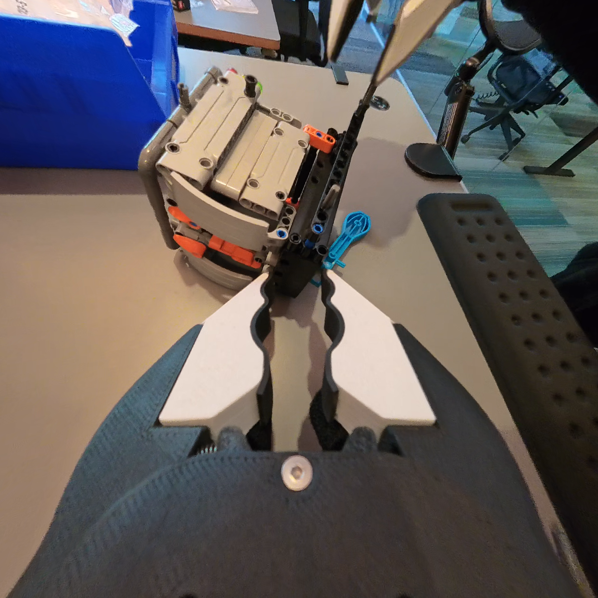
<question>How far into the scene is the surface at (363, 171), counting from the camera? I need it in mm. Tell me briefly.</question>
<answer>294 mm from the camera.</answer>
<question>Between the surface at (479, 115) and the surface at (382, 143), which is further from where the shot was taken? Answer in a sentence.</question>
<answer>That's the surface at (479, 115).</answer>
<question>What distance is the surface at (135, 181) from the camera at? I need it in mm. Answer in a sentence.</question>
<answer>That's 228 mm.</answer>
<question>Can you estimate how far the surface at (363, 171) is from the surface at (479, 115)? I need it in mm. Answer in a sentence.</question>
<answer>My estimate is 3272 mm.</answer>
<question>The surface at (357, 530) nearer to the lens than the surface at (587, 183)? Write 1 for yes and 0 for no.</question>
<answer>1</answer>
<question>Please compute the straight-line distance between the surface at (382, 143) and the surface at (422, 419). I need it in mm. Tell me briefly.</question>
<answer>Straight line: 359 mm.</answer>
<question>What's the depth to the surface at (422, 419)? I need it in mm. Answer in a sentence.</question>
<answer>It's 62 mm away.</answer>
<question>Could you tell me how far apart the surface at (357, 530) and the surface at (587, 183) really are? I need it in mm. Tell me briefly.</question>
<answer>Best guess: 3686 mm.</answer>
